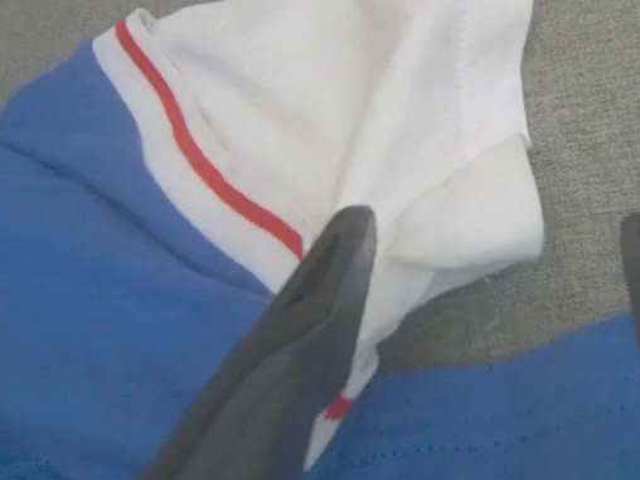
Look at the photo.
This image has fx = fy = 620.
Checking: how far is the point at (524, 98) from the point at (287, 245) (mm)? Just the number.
68

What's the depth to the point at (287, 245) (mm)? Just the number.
157

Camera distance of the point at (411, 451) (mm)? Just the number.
138

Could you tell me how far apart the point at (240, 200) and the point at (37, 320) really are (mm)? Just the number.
49

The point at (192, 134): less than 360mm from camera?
yes

